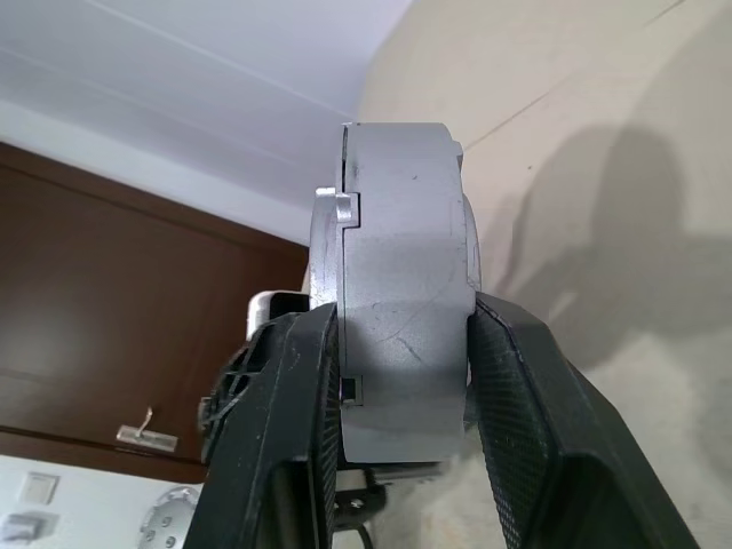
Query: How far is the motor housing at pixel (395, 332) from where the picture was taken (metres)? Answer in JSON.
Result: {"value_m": 0.090}
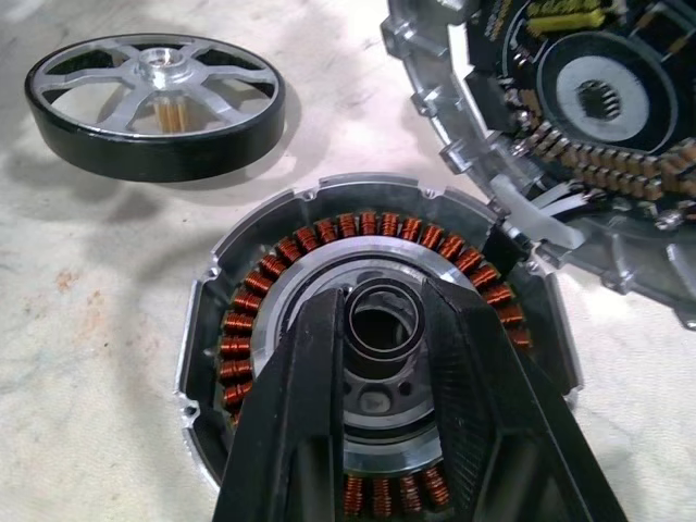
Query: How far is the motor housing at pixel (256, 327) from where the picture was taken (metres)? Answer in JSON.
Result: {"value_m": 0.107}
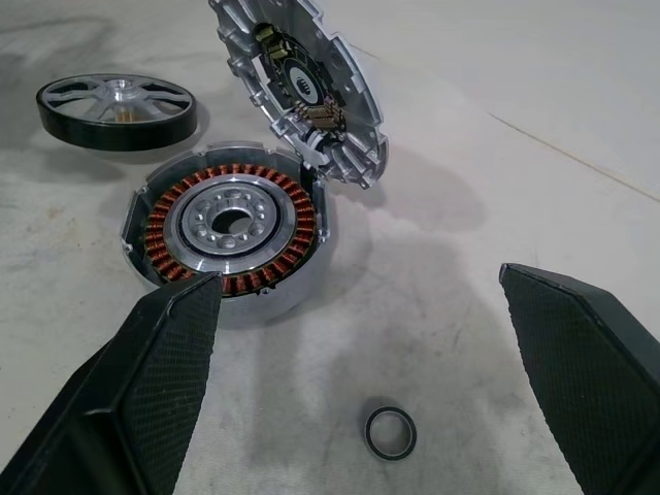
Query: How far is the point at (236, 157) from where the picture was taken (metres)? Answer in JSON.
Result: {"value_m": 0.204}
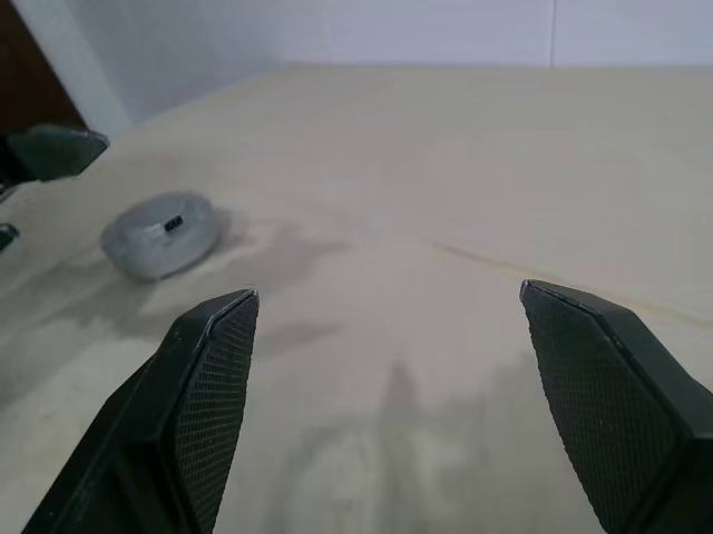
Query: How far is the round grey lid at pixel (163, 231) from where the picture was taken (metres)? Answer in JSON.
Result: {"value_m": 0.338}
